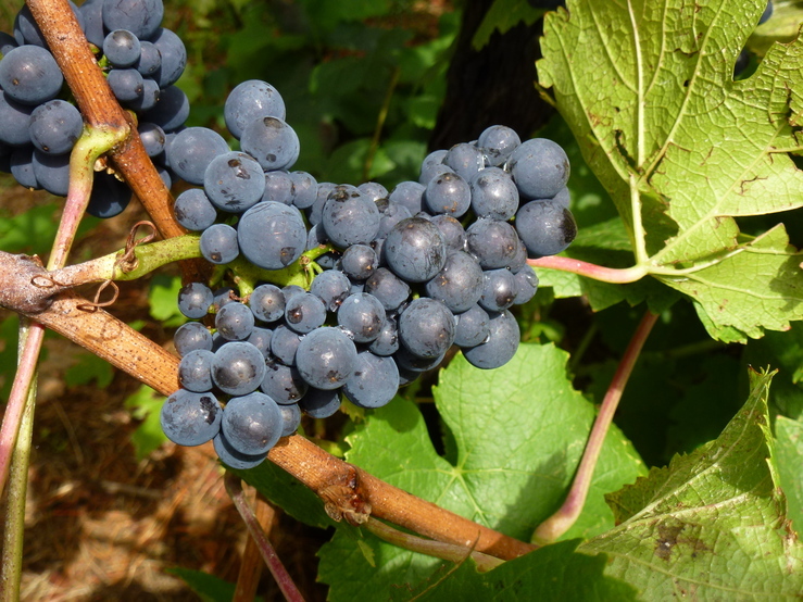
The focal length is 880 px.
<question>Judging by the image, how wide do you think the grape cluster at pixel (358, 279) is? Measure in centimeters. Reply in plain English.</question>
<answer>To fit around the grape cluster at pixel (358, 279), the fingers should spread 7.0 cm.</answer>
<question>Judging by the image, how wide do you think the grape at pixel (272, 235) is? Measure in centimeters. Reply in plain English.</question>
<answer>To fit around the grape at pixel (272, 235), the fingers should spread 1.3 cm.</answer>
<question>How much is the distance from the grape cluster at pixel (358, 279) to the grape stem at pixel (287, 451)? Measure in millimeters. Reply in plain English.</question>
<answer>The grape cluster at pixel (358, 279) and the grape stem at pixel (287, 451) are 41 mm apart.</answer>
